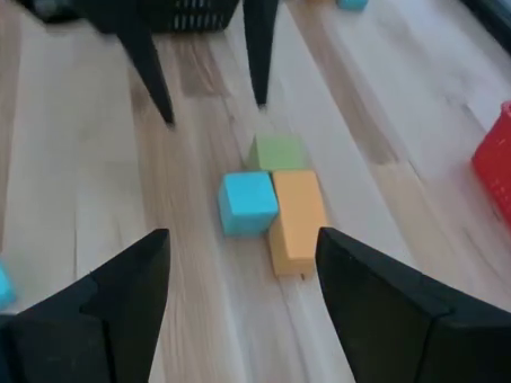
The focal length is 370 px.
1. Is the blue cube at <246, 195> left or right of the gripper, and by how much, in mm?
The side-to-side move that centers the gripper on the blue cube at <246, 195> is 11 millimetres to the right.
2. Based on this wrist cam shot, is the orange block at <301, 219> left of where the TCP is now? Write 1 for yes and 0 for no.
0
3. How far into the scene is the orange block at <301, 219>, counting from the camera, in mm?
The distance from the camera to the orange block at <301, 219> is 221 millimetres.
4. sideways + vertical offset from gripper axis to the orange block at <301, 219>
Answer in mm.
The sideways and vertical offset from the gripper's axis to the orange block at <301, 219> is 44 millimetres to the right and 42 millimetres down.
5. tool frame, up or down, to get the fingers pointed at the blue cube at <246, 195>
To aim directly at the blue cube at <246, 195>, the end effector must shift, in its own frame, down.
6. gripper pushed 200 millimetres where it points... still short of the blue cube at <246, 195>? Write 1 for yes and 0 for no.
0
